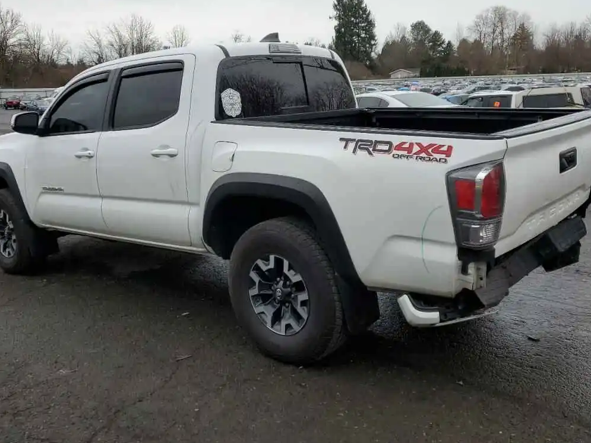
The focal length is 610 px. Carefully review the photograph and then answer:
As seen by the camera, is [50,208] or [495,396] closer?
[495,396]

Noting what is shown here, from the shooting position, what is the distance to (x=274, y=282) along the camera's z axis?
13.0 ft

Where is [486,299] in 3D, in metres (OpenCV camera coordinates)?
(1.01, 0.41, 3.27)

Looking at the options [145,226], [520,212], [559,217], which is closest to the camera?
[520,212]

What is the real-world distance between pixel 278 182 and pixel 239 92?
1080mm

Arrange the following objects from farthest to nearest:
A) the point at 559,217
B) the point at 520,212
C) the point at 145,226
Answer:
the point at 145,226 → the point at 559,217 → the point at 520,212

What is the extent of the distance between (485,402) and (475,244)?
102 centimetres

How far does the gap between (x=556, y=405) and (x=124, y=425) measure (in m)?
2.39

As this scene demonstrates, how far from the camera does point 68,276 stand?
6084 mm

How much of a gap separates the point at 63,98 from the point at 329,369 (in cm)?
343

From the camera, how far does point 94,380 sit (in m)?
3.86

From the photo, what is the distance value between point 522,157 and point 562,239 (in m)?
0.94

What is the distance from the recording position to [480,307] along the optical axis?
332cm

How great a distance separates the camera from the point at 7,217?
6023 mm

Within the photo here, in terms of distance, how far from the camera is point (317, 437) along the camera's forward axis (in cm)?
317

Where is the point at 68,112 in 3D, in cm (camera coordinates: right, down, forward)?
(-202, -97, 535)

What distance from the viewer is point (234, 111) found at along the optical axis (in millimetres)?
4334

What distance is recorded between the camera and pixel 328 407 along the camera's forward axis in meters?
3.46

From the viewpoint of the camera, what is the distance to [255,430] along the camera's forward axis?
325 centimetres

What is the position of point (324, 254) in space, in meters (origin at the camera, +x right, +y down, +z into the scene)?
(0.17, 0.20, 3.65)

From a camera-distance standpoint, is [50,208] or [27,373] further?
[50,208]

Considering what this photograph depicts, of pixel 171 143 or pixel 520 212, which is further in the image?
pixel 171 143

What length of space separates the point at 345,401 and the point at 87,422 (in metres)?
1.45
